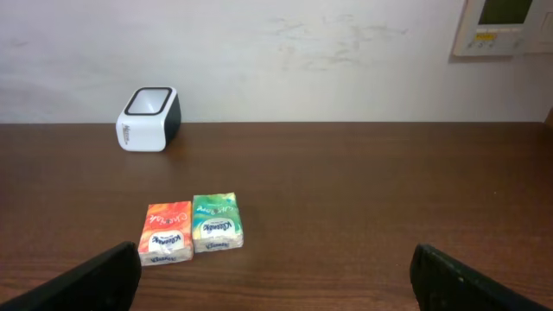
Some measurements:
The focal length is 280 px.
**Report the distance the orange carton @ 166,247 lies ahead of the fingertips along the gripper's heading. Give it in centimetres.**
Estimated 14.9 cm.

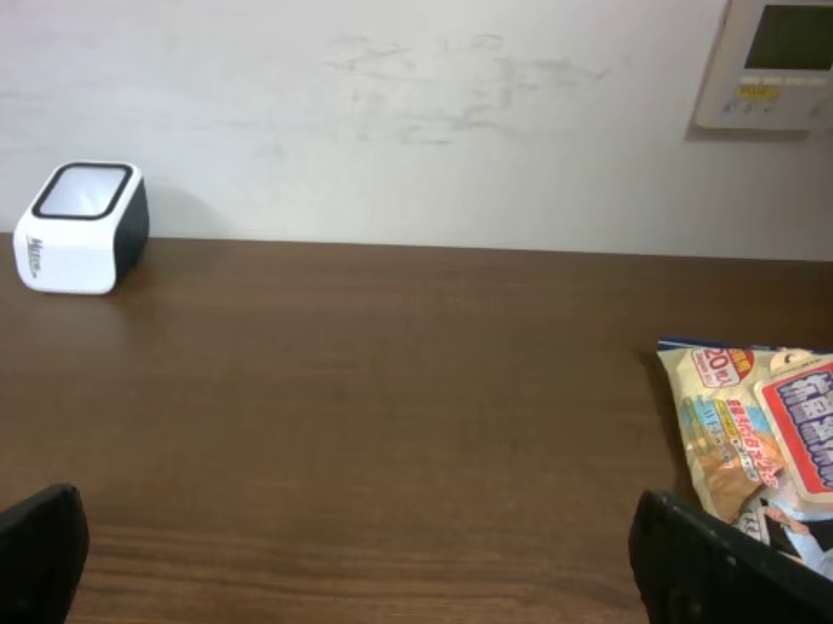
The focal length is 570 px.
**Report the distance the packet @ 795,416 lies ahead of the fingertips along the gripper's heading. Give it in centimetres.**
Estimated 19.6 cm.

